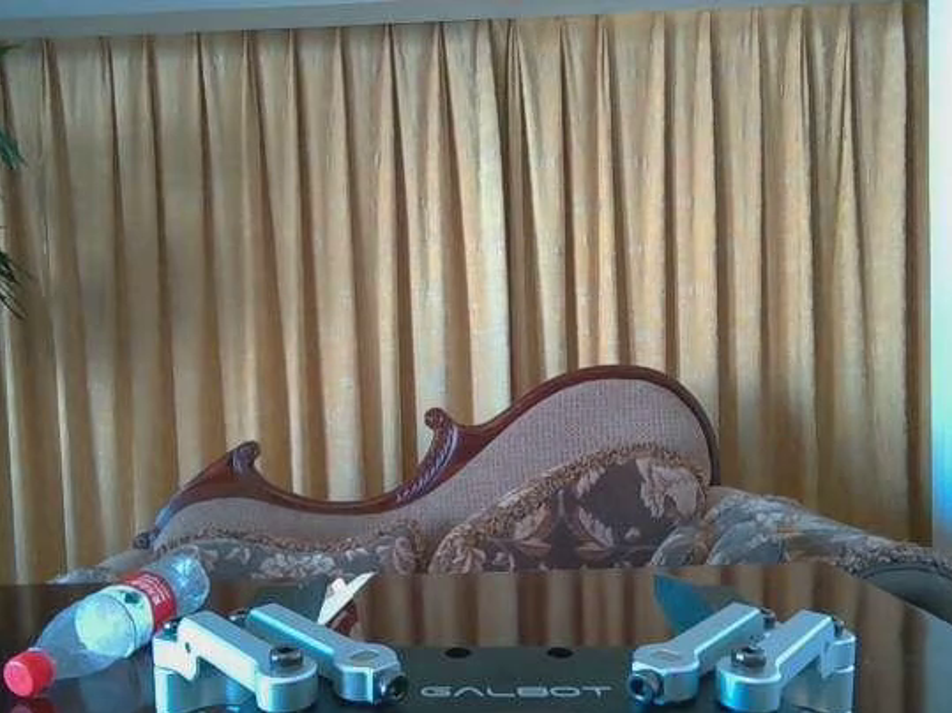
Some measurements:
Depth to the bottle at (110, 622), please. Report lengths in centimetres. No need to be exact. Roughly 59 cm
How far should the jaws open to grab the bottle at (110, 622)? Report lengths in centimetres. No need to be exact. Roughly 6 cm
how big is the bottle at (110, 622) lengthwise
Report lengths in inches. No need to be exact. Roughly 8 in
